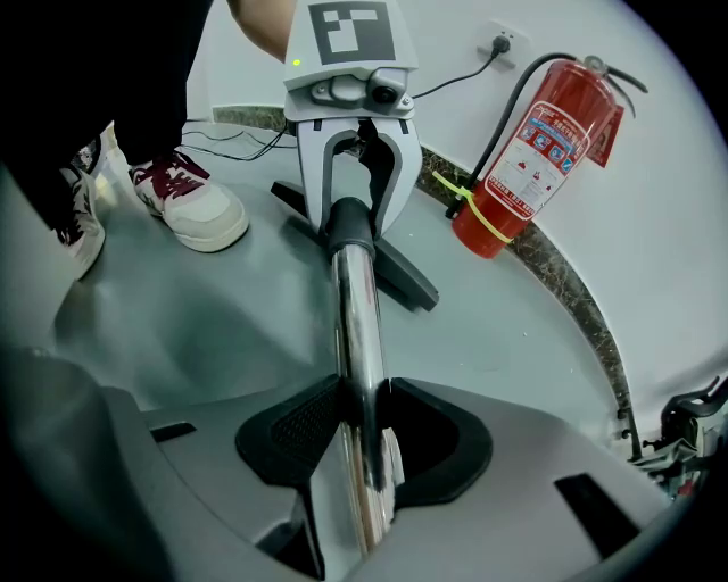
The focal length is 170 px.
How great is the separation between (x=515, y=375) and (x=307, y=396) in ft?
1.06

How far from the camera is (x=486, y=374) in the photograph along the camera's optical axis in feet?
0.67

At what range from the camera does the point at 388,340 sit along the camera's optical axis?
19.7 cm

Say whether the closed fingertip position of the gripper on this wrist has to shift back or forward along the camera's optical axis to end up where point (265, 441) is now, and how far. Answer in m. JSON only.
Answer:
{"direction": "back", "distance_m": 0.065}

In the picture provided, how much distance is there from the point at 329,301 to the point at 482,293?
10.58 inches

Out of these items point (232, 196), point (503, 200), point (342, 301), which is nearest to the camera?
point (342, 301)

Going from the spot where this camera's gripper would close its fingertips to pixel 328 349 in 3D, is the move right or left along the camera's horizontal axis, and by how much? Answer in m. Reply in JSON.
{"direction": "left", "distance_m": 0.032}

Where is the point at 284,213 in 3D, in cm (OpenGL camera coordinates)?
(-13.3, 13.3, -25.6)

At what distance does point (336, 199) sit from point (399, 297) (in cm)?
22.3

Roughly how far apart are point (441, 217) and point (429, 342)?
311 mm

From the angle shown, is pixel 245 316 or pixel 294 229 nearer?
pixel 245 316

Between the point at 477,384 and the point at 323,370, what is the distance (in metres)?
0.20

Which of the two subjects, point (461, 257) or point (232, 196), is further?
point (461, 257)

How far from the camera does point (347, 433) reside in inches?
3.42

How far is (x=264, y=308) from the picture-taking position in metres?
0.18

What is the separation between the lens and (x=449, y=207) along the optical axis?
0.37 meters

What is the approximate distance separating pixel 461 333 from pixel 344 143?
0.27m

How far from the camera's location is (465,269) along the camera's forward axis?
296 millimetres

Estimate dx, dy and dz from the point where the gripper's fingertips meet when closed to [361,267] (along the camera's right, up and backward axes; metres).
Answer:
(0.004, 0.070, -0.008)

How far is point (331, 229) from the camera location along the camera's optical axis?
142 mm

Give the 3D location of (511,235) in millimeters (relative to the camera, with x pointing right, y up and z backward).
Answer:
(299, 117, -279)

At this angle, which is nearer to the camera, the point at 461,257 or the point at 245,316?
the point at 245,316

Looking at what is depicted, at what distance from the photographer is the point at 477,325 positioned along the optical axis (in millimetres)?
240

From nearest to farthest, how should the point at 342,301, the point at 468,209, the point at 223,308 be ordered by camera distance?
the point at 342,301 < the point at 223,308 < the point at 468,209

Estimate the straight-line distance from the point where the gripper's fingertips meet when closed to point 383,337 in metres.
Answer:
0.10

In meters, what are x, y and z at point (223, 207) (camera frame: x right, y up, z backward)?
(-0.184, 0.111, -0.172)

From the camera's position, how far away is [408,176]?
13.9cm
